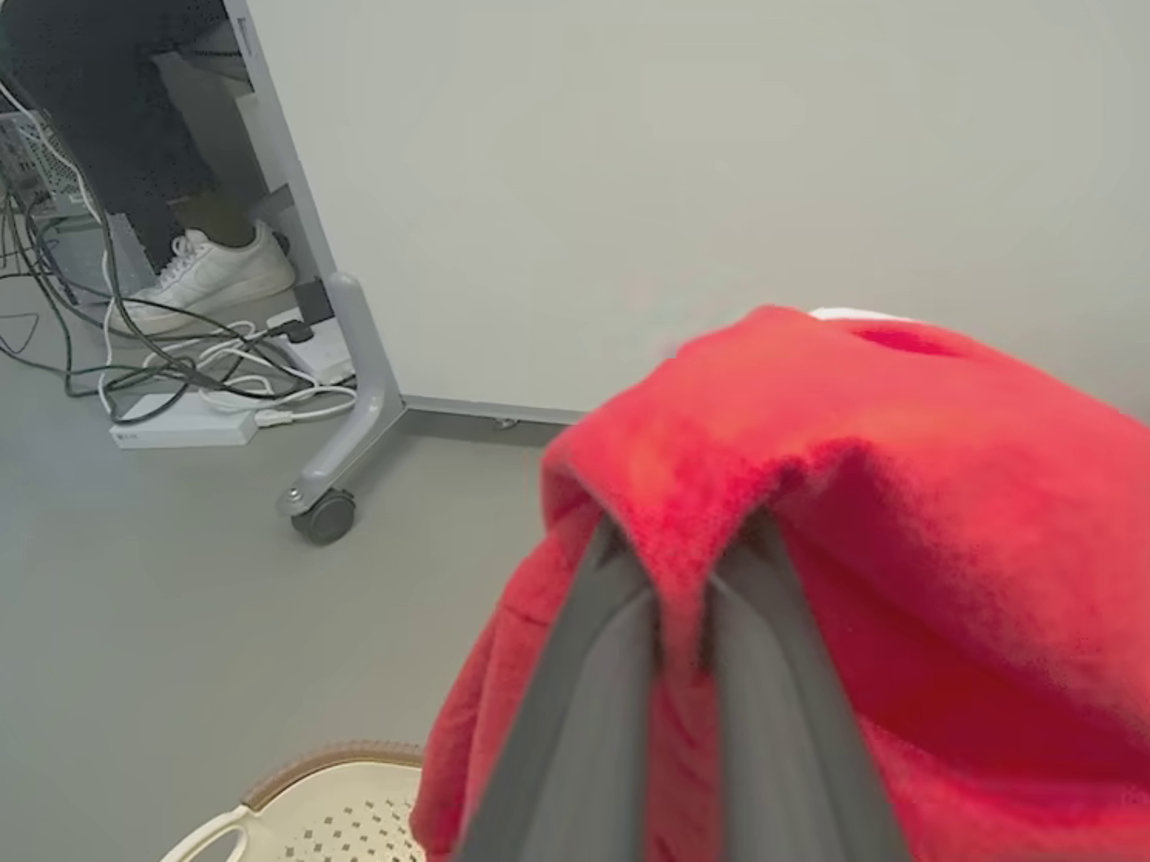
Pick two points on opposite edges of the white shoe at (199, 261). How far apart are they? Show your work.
Actual span: about 14.5 cm
Endpoints: (188, 230), (216, 309)
Span in pixels = sqrt((216 - 188)^2 + (309 - 230)^2) = 84 px
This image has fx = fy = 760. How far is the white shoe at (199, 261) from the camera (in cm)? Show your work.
Depth = focal length * actual span / span in pixels = 760 * 14.5 / 84 = 131.2 cm
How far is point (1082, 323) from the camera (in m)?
0.687
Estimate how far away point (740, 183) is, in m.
0.687
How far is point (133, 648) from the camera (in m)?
0.752
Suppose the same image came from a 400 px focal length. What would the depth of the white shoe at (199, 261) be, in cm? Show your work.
Depth = focal length * actual span / span in pixels = 400 * 14.5 / 84 = 69.0 cm
